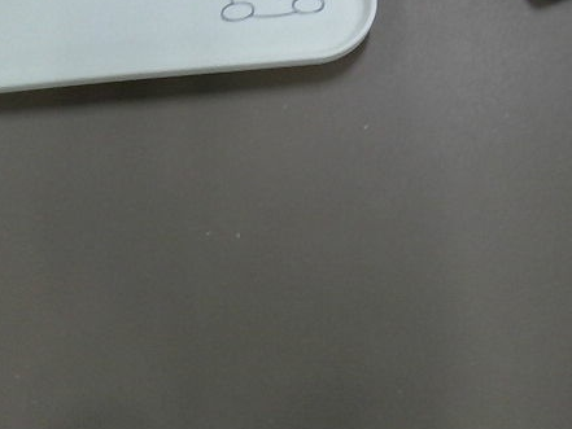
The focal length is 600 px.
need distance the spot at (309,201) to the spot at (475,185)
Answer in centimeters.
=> about 8.6 centimeters
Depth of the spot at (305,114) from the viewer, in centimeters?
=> about 32.7 centimeters
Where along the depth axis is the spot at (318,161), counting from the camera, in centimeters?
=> about 32.0 centimeters
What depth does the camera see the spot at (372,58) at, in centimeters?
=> about 33.1 centimeters
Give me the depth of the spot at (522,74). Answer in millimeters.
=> about 318 millimeters
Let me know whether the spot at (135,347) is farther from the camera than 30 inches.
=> no
